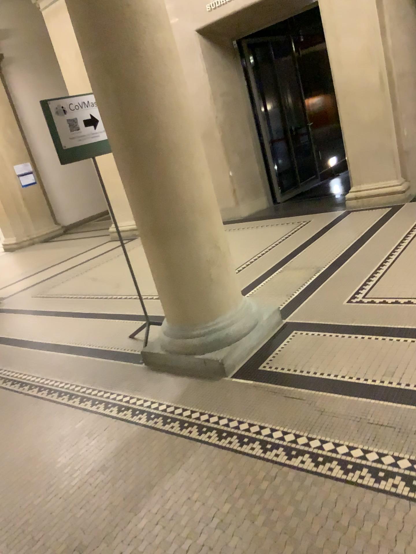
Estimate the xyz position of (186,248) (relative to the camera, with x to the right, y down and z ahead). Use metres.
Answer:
(-0.12, -0.13, 2.76)

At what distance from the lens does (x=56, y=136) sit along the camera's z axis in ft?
9.77

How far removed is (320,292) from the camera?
355 centimetres

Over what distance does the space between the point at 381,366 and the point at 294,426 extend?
1.99 feet

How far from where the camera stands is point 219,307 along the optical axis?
2896 millimetres

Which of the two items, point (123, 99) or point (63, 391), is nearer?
point (123, 99)

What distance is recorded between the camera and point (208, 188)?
2.81m

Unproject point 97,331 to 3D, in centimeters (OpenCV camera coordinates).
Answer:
(-97, 53, 409)

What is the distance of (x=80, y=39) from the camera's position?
8.06ft

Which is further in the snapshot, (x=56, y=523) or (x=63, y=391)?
(x=63, y=391)

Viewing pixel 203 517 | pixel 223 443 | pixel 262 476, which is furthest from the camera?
pixel 223 443

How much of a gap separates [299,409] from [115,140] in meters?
1.77

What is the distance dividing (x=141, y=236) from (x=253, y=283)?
5.20 ft

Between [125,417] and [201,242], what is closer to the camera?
[125,417]

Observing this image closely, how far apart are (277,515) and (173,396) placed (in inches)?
43.4

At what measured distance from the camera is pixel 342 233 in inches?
194

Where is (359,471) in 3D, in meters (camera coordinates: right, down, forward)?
(0.59, 0.78, 1.79)

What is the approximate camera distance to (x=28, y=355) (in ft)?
13.0

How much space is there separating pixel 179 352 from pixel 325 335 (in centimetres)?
92

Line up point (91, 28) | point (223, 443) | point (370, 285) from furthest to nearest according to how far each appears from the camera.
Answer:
1. point (370, 285)
2. point (91, 28)
3. point (223, 443)

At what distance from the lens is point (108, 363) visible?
3.38 meters

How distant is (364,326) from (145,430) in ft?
4.73

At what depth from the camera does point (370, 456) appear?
1.84 meters
